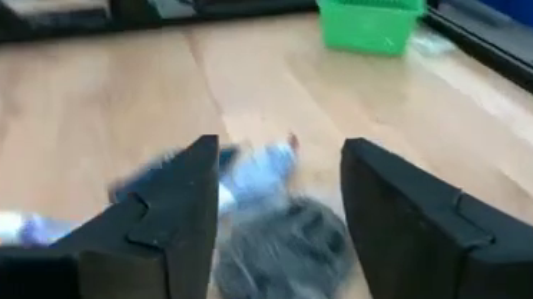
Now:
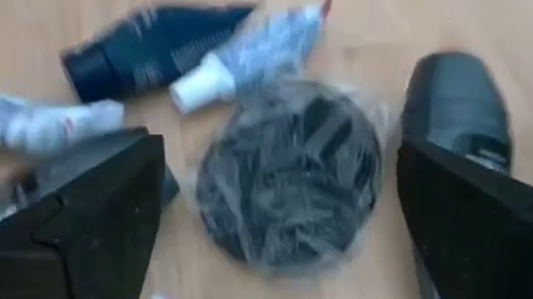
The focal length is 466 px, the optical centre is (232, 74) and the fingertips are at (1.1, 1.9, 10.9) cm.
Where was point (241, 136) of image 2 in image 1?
[244, 229]
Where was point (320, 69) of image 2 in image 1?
[297, 187]
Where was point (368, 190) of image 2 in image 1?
[342, 258]
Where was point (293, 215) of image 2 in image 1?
[286, 271]
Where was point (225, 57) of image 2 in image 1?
[225, 181]
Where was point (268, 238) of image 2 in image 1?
[270, 288]
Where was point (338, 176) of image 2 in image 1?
[316, 243]
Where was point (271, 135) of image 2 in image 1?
[265, 223]
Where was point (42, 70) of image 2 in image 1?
[93, 207]
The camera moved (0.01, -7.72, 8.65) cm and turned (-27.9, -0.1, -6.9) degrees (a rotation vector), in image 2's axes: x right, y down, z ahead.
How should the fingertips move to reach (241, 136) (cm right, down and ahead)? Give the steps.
In image 1: (244, 229)
Lens distortion: small
With the camera's turn undone = (244, 229) rotated by (27.9, 0.1, 6.9) degrees = (240, -3)
Disparity in y = -3 - 136 = -139 px
Pixels from centre = -3 - 74 = -77 px
Depth = (focal length × move down - pixels from centre × move ahead) / disparity = (466 × (-7.72) - (-77) × 8.65) / (-139) = (-3597.52 - (-666.05)) / (-139) = -2931.47 / (-139) = 21.1 cm
Right of the camera = (x - centre x) × depth / focal length = (241 - 232) × 21.1 / 466 = 0.4 cm
Down from the camera = (y - centre y) × depth / focal length = (136 - 74) × 21.1 / 466 = 2.8 cm
Offset = (right, down, depth) - fingertips = (0.4, 2.8, 21.1) - (1.1, 1.9, 10.9) = (-0.7, 0.9, 10.2) cm
Between the fingers? no
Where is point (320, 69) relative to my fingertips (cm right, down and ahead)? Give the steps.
In image 1: (297, 187)
Lens distortion: small
With the camera's turn undone = (297, 187) rotated by (27.9, 0.1, 6.9) degrees = (298, -37)
Disparity in y = -37 - 69 = -106 px
Pixels from centre = -37 - 74 = -111 px
Depth = (focal length × move down - pixels from centre × move ahead) / disparity = (466 × (-7.72) - (-111) × 8.65) / (-106) = (-3597.52 - (-960.15)) / (-106) = -2637.37 / (-106) = 24.9 cm
Right of the camera = (x - centre x) × depth / focal length = (320 - 232) × 24.9 / 466 = 4.7 cm
Down from the camera = (y - centre y) × depth / focal length = (69 - 74) × 24.9 / 466 = -0.3 cm
Offset = (right, down, depth) - fingertips = (4.7, -0.3, 24.9) - (1.1, 1.9, 10.9) = (3.6, -2.2, 14.0) cm
Between the fingers? no
